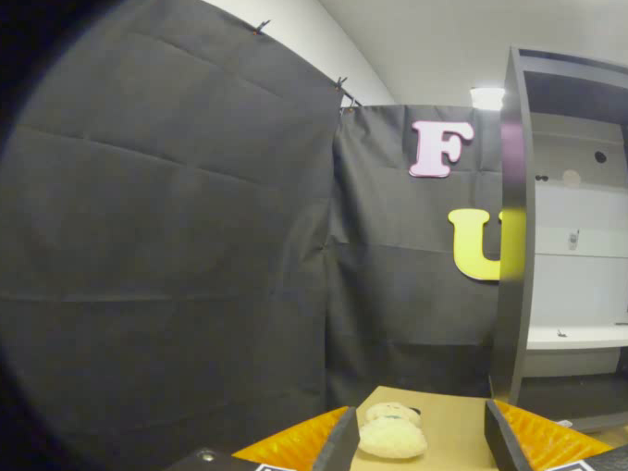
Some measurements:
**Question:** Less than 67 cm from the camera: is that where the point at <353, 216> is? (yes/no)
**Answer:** yes

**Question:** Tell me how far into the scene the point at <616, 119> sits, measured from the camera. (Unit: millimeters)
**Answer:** 127

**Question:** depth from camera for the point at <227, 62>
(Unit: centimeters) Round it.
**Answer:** 27

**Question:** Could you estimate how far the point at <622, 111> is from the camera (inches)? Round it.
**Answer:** 4

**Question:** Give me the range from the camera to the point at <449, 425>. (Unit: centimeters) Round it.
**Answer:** 16

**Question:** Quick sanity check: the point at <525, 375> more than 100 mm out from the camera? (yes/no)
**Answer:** yes

